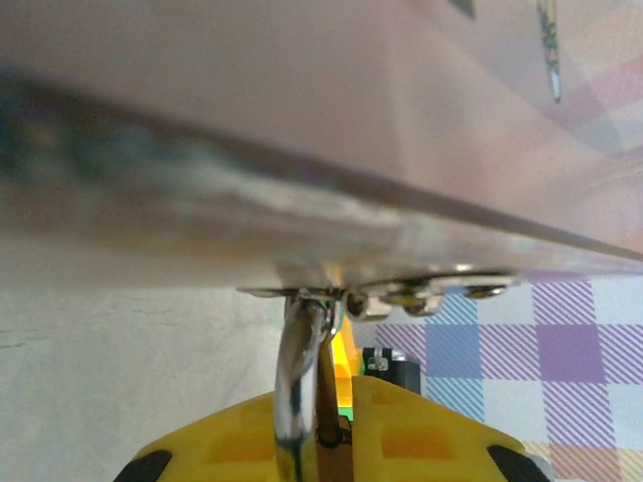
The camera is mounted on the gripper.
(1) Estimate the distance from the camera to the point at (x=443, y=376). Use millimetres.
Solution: 687
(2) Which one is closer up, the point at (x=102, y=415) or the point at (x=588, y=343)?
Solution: point at (x=102, y=415)
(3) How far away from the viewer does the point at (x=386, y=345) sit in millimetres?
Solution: 731
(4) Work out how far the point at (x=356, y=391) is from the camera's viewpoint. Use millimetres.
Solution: 81
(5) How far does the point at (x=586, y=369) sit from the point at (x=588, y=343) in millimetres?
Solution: 41
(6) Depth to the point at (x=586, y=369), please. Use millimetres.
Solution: 631
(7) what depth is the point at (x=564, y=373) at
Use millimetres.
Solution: 639
